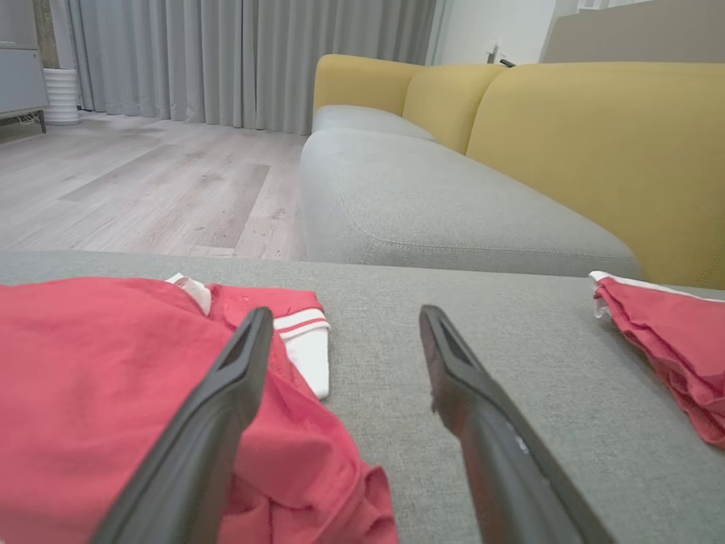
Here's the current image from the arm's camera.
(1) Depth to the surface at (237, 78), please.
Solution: Approximately 3.121 m.
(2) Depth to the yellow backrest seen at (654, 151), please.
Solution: Approximately 0.732 m.
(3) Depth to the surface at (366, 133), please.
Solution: Approximately 1.334 m.
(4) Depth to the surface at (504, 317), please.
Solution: Approximately 0.307 m.
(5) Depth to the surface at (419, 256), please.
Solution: Approximately 0.570 m.
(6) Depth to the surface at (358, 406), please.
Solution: Approximately 0.198 m.
